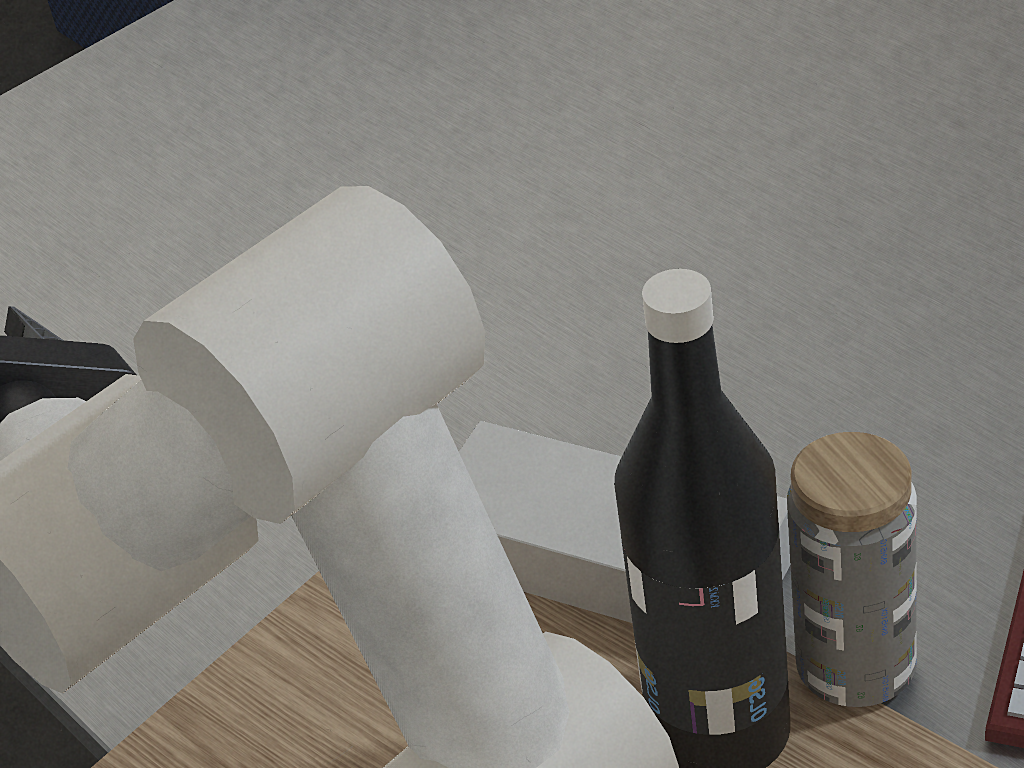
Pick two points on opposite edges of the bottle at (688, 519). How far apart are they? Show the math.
Physical size ≈ 7.4 cm
Opposite edges: (620, 524), (777, 514)
Size in the image = sqrt((777 - 620)^2 + (524 - 514)^2) = 157 px
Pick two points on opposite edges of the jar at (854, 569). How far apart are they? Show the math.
Physical size ≈ 6.2 cm
Opposite edges: (791, 569), (915, 569)
Size in the image = 915 - 791 = 124 px
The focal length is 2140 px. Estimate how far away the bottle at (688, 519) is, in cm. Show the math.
Distance = focal length * physical size / size in the image = 2140 * 7.4 / 157 = 100.9 cm
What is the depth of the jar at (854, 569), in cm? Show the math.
Distance = focal length * physical size / size in the image = 2140 * 6.2 / 124 = 107.0 cm
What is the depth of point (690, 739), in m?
1.086
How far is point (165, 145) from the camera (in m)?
1.596
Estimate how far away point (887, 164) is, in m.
1.469
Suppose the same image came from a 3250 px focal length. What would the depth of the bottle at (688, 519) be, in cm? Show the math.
Distance = focal length * physical size / size in the image = 3250 * 7.4 / 157 = 153.2 cm
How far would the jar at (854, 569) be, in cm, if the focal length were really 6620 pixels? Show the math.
Distance = focal length * physical size / size in the image = 6620 * 6.2 / 124 = 331.0 cm
